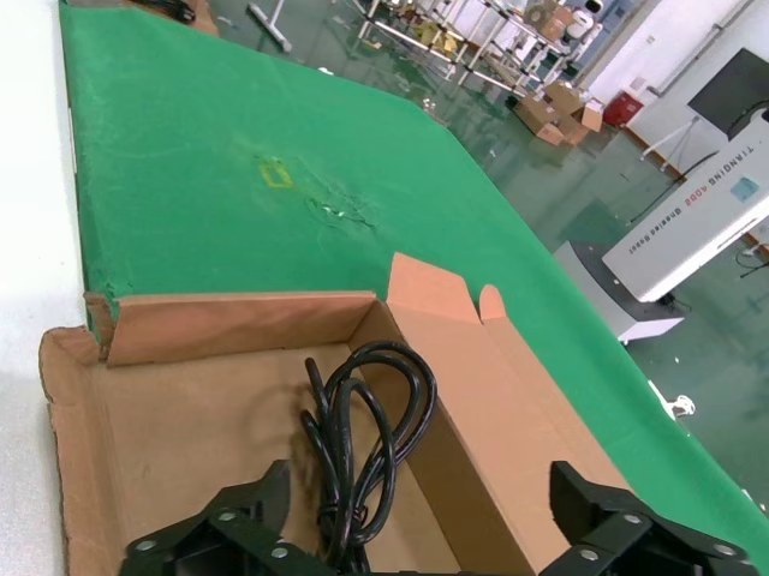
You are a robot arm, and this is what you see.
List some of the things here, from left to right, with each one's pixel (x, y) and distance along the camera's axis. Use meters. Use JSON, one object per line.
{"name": "open cardboard box", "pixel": [182, 400], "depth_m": 0.274}
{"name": "black coiled cable", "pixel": [351, 513], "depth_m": 0.231}
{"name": "metal frame rack", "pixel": [523, 73], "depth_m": 4.793}
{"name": "brown cardboard carton", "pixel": [538, 117], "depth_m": 4.507}
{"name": "open cardboard box", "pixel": [559, 117], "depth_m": 4.566}
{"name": "brown cardboard carton", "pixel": [560, 18], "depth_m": 4.155}
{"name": "red box", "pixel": [624, 107], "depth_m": 6.204}
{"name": "white robot machine", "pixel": [629, 283], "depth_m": 2.191}
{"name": "black monitor", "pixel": [743, 82], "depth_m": 5.484}

